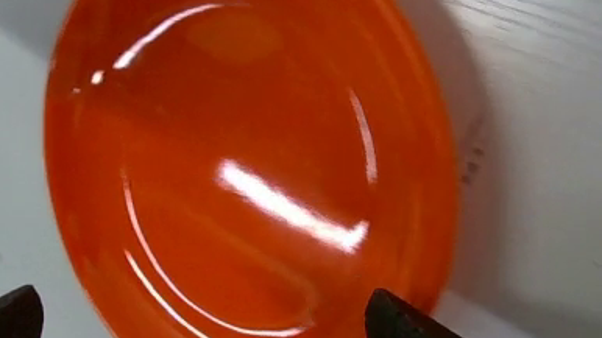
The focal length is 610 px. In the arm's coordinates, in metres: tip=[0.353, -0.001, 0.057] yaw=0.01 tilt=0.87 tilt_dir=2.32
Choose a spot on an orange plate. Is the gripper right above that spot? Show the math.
Orange plate: at (251, 153)
Where the gripper would land: (294, 259)
Error right in the image: about -0.016 m
Error up in the image: about 0.030 m
Image right, in the arm's axes = (cos(yaw), sin(yaw)) = (cos(0.01), sin(0.01)) = (1.000, 0.010)
Image up, in the arm's axes = (-sin(yaw), cos(yaw)) = (-0.010, 1.000)
Move = error right * image right + error up * image up = -0.016 * (1.000, 0.010) + 0.030 * (-0.010, 1.000) = (-0.016, 0.030) m
New position = tip + move = (0.353, -0.001) + (-0.016, 0.030) = (0.337, 0.029) m
Distance to move = sqrt((-0.016)^2 + 0.030^2) = 0.034 m
Lined up (within 0.02 m)? 0.034 >= 0.02, so no
